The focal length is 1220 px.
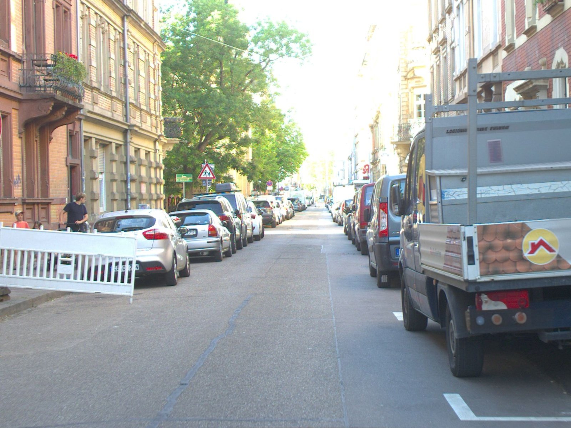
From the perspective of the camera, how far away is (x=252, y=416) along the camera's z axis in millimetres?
8382

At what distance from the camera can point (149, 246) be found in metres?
22.1

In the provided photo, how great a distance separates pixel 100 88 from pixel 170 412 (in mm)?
30000

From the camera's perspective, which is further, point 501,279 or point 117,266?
point 117,266

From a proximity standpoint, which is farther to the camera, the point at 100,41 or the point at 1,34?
the point at 100,41

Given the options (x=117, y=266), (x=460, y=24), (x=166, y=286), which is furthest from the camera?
(x=460, y=24)

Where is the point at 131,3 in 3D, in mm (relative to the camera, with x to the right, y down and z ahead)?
(-5351, -7251, 42408)

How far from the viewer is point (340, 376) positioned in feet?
33.7

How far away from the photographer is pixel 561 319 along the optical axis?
362 inches

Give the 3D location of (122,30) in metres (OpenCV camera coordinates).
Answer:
(-5.57, -6.24, 41.92)

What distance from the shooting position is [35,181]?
29.2m

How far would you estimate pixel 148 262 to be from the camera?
2212 centimetres

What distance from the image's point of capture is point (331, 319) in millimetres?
15024

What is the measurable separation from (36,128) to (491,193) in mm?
20947

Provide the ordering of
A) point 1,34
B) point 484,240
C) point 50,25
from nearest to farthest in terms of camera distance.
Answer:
point 484,240, point 1,34, point 50,25

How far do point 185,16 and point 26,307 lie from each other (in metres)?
46.7

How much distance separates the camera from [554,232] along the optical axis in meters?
8.86

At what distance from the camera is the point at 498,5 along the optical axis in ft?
116

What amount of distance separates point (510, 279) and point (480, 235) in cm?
40

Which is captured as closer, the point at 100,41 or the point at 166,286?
the point at 166,286

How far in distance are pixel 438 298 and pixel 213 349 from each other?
2.27m

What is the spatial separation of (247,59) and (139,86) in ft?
72.4

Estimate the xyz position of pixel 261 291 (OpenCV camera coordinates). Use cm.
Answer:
(-39, 122, 1949)
